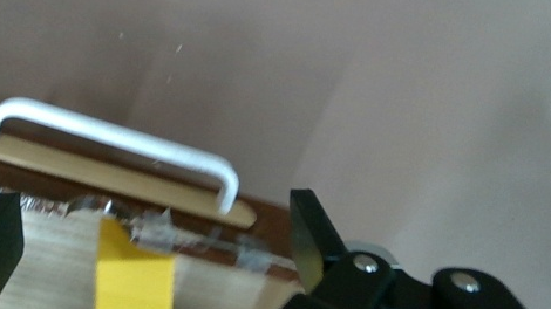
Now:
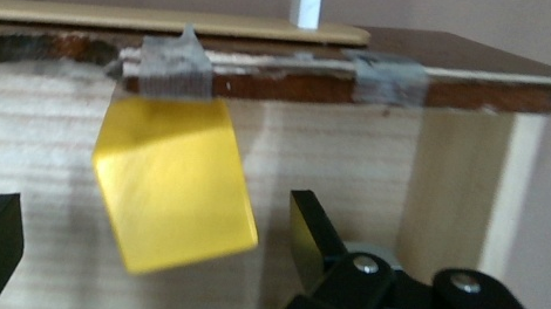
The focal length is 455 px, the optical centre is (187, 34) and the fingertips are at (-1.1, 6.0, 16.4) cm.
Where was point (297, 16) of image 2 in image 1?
[219, 205]
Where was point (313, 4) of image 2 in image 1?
[229, 201]
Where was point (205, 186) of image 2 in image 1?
[150, 287]
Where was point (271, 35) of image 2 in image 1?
[205, 215]
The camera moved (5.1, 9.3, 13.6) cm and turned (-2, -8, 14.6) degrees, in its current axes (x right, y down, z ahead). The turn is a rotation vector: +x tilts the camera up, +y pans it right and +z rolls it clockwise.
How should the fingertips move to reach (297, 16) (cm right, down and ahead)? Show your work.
Same point in image 1: (219, 205)
Lens distortion: small
With the camera's turn undone = (219, 205) rotated by (2, 8, -14.6) degrees = (324, 170)
Parallax in y = 170 - 16 = 154 px
Pixels from centre = 170 - 34 = 136 px
Depth = (focal length * move down - pixels from centre * move ahead) / parallax = (455 * 9.3 - 136 * 13.6) / 154 = (4231.5 - 1849.6) / 154 = 2381.9 / 154 = 15.5 cm
Right of the camera = (x - centre x) * depth / focal length = (297 - 187) * 15.5 / 455 = 3.7 cm
Down from the camera = (y - centre y) * depth / focal length = (16 - 34) * 15.5 / 455 = -0.6 cm
Offset = (right, down, depth) - fingertips = (3.7, -0.6, 15.5) - (-1.1, 6.0, 16.4) = (4.8, -6.6, -0.9) cm
Between the fingers? no
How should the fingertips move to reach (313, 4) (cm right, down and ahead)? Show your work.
Same point in image 1: (229, 201)
Lens distortion: small
With the camera's turn undone = (229, 201) rotated by (2, 8, -14.6) degrees = (333, 164)
Parallax in y = 164 - 4 = 160 px
Pixels from centre = 164 - 34 = 130 px
Depth = (focal length * move down - pixels from centre * move ahead) / parallax = (455 * 9.3 - 130 * 13.6) / 160 = (4231.5 - 1768) / 160 = 2463.5 / 160 = 15.4 cm
Right of the camera = (x - centre x) * depth / focal length = (313 - 187) * 15.4 / 455 = 4.3 cm
Down from the camera = (y - centre y) * depth / focal length = (4 - 34) * 15.4 / 455 = -1.0 cm
Offset = (right, down, depth) - fingertips = (4.3, -1.0, 15.4) - (-1.1, 6.0, 16.4) = (5.4, -7.0, -1.0) cm
Between the fingers? no
